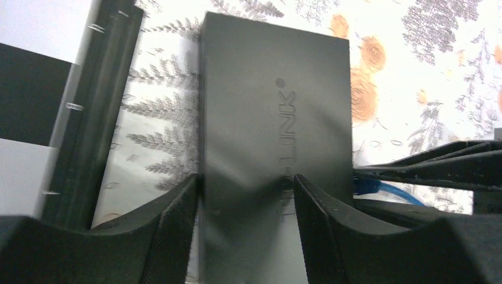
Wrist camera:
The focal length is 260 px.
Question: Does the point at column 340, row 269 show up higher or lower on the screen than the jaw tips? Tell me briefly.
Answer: The point at column 340, row 269 is lower in the camera image.

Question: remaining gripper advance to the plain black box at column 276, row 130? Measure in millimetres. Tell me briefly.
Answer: About 21 millimetres along the axis.

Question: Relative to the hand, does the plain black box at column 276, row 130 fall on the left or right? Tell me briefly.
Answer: Looks like right.

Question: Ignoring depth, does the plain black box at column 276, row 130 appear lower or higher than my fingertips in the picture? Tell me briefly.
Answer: The plain black box at column 276, row 130 is higher in the picture.

